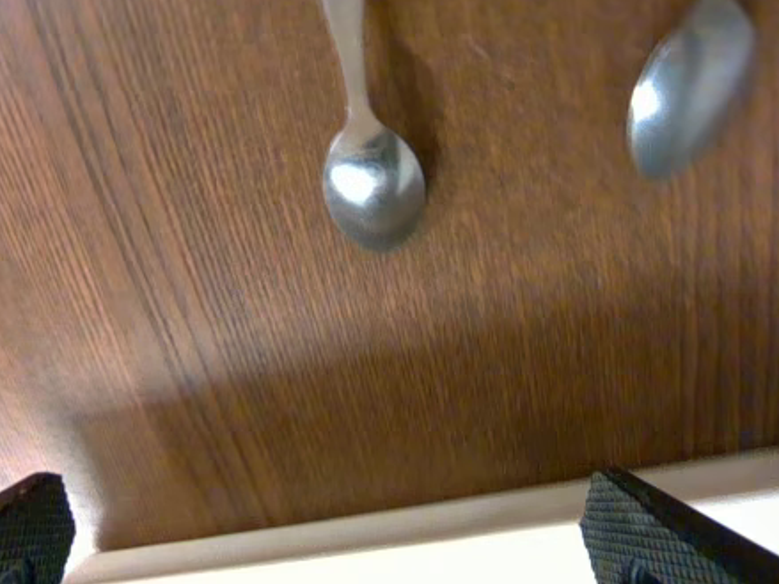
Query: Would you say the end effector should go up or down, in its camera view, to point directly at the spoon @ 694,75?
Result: up
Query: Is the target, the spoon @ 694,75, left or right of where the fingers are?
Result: right
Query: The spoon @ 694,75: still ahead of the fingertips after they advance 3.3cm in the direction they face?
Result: Yes.
